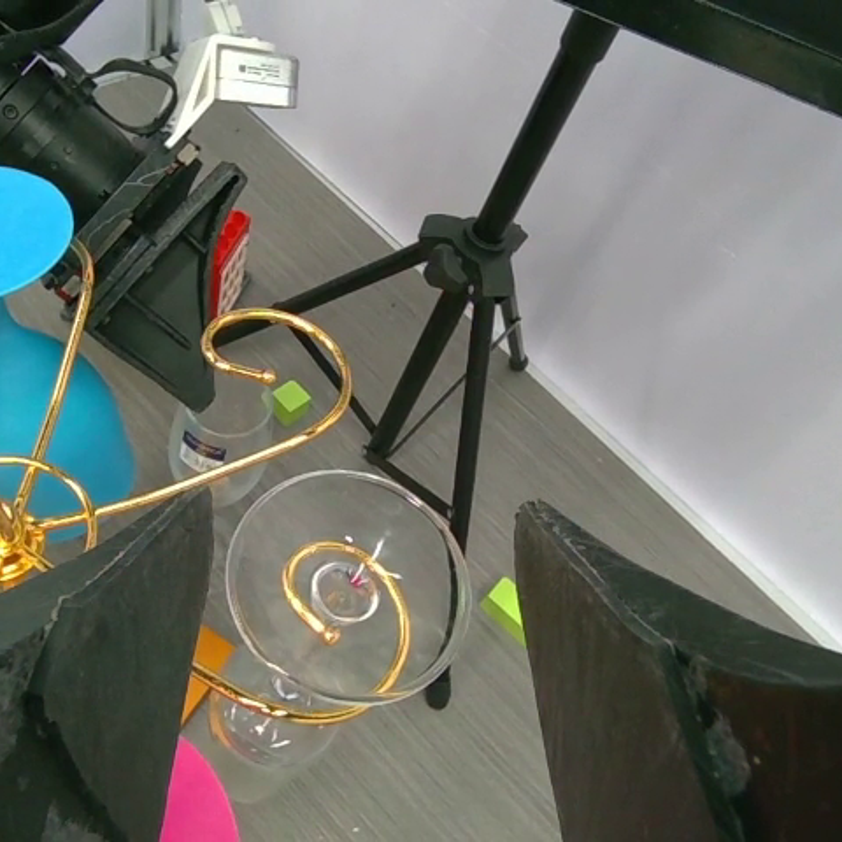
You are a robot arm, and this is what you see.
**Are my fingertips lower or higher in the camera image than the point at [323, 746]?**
In the camera image, the fingertips appear higher than the point at [323, 746].

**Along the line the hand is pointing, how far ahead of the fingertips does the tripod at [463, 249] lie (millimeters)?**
269mm along the approach axis.

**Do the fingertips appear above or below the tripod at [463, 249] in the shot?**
In the shot, the fingertips are below the tripod at [463, 249].

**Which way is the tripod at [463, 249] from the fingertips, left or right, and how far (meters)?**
Estimate: 0.054m to the right.

